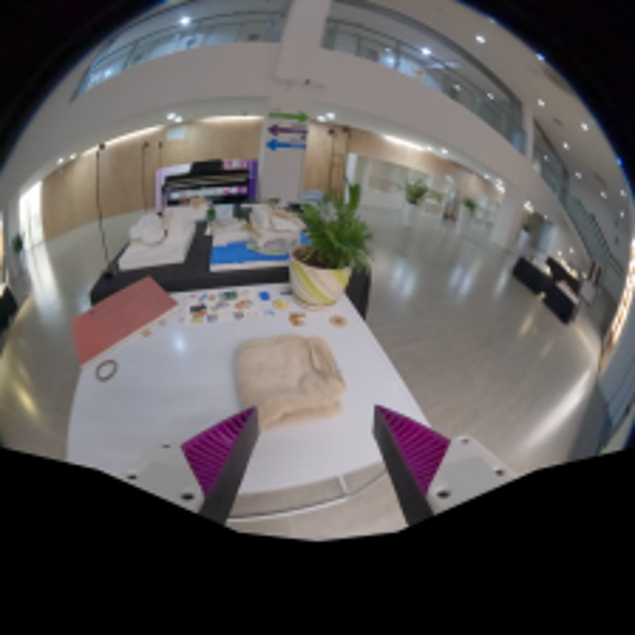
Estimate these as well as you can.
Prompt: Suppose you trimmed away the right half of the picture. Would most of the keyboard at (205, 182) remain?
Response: Yes

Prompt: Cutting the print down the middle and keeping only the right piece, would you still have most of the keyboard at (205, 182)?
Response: No

